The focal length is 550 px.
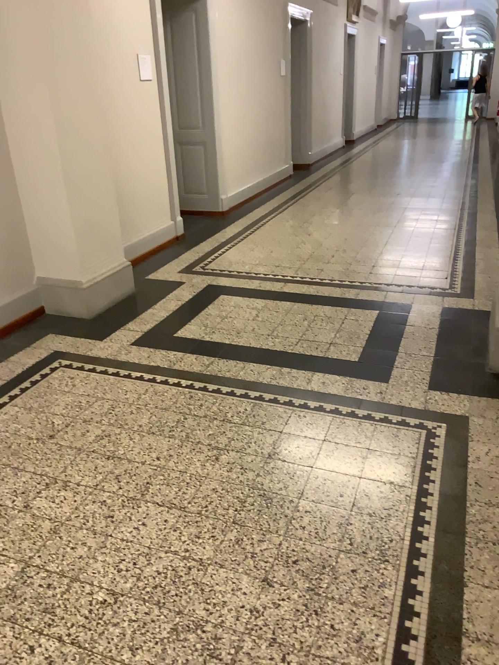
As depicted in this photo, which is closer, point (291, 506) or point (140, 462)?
point (291, 506)

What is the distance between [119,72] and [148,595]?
12.8 feet

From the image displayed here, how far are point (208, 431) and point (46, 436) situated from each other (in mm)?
759

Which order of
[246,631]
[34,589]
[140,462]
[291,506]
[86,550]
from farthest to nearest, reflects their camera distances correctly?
[140,462] → [291,506] → [86,550] → [34,589] → [246,631]

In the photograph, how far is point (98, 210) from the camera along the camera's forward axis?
3.93m

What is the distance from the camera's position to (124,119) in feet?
15.1

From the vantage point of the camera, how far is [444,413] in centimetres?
267

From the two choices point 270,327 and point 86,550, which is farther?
point 270,327

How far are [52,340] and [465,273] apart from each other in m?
3.19

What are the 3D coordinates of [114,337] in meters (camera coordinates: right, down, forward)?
(-0.89, 0.05, 3.60)

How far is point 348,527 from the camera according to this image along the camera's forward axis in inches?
79.4

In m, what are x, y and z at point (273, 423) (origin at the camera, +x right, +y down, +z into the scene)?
(0.11, 0.45, 2.65)

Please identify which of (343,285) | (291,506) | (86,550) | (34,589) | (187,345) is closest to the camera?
(34,589)

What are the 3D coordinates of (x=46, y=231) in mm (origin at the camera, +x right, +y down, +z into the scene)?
(-1380, -673, 3742)

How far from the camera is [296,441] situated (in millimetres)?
2508

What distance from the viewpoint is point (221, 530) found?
2020 mm

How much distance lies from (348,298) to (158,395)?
70.2 inches

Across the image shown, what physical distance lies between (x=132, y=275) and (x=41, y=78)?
1737 mm

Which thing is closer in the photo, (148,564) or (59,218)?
(148,564)

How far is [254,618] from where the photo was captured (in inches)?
66.3

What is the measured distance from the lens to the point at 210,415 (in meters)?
2.72

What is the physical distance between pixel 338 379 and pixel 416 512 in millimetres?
1044

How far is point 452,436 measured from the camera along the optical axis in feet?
8.18
